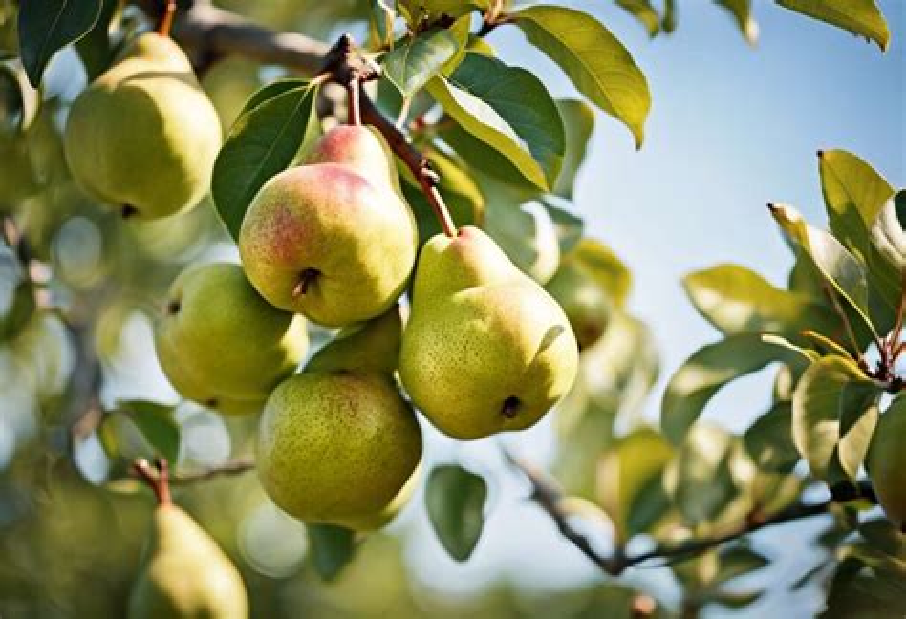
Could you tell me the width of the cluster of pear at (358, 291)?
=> 0.167 m.
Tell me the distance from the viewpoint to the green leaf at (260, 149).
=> 0.812 m.
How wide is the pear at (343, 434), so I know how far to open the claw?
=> 0.068 m.
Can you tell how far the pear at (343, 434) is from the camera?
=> 0.768 m.
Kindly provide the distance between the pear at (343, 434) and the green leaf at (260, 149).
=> 0.134 m.
